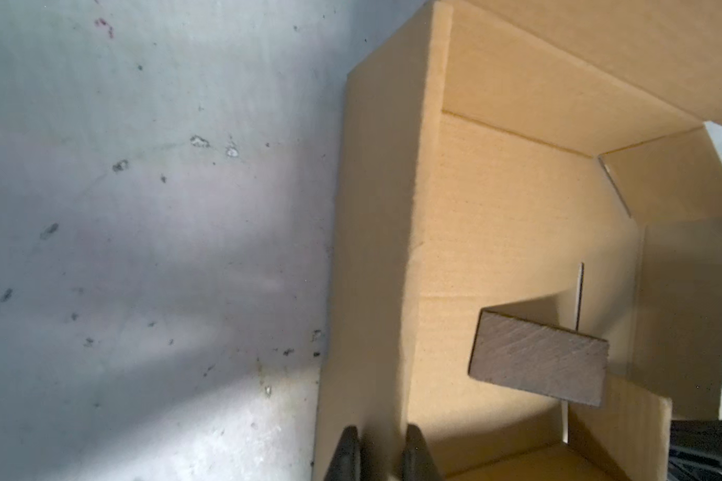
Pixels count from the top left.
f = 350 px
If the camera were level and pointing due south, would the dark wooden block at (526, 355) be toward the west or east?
West

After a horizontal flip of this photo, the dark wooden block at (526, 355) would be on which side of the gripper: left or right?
Left

